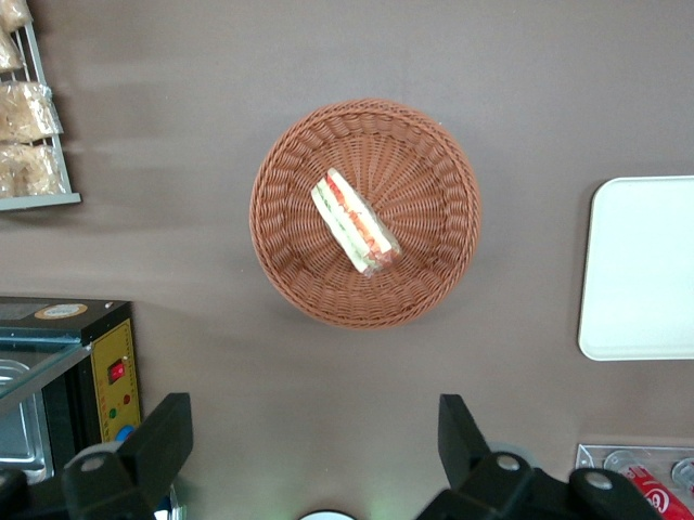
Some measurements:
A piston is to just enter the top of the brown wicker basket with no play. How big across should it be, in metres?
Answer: 0.27
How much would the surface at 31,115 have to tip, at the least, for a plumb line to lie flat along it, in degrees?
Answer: 82
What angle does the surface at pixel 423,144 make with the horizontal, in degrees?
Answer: 63
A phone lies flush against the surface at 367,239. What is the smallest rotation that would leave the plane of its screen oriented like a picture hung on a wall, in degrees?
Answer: 57
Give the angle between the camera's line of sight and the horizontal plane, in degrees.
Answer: 77
